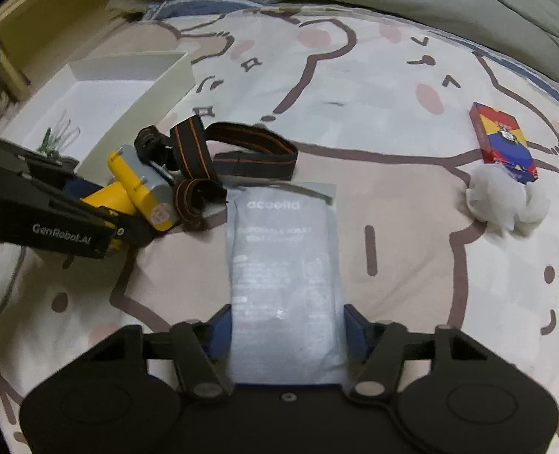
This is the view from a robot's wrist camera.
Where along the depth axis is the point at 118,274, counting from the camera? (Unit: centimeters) That's 18.6 centimeters.
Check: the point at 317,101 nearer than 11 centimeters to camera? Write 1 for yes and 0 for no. 0
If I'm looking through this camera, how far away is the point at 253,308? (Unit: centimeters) I'd say 13.0 centimeters.
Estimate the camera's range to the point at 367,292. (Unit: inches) It's roughly 6.2 inches from the lens.
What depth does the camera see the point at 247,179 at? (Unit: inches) The depth is 7.0 inches.
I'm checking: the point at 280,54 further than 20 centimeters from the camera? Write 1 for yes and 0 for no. 1
